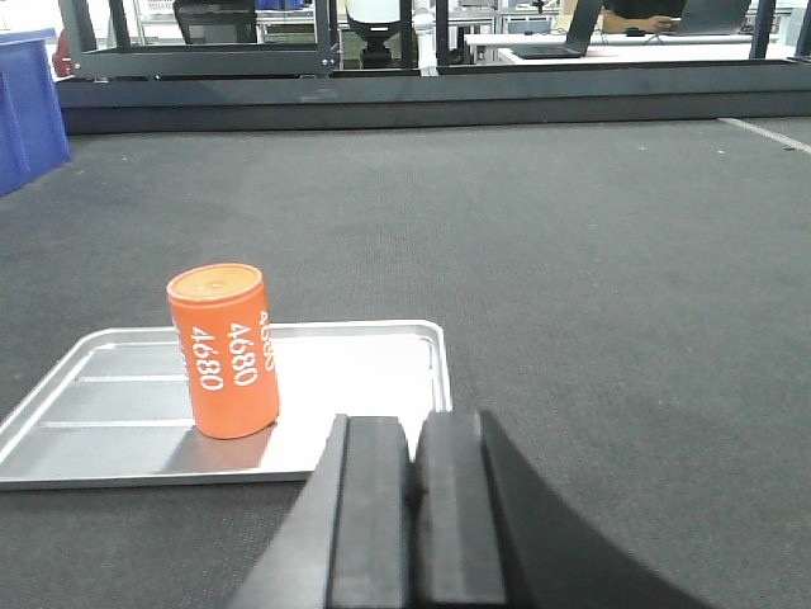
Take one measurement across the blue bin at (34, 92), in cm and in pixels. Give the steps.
Real size ≈ 17.9 cm
Edge pixels: (34, 32), (34, 178)
Apparent size = 178 − 32 = 146 px
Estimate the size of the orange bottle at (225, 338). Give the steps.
Real size ≈ 9.0 cm
Edge pixels: (211, 266), (245, 435)
Apparent size = √((245 − 211)² + (435 − 266)²) = 172 px
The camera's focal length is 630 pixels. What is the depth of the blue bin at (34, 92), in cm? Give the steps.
Depth = focal length × real size ÷ apparent size = 630 × 17.9 ÷ 146 = 77.2 cm
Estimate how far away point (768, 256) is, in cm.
52.5
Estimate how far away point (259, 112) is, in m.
1.020
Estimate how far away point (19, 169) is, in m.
0.763
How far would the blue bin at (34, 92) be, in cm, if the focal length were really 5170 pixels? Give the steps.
Depth = focal length × real size ÷ apparent size = 5170 × 17.9 ÷ 146 = 633.9 cm
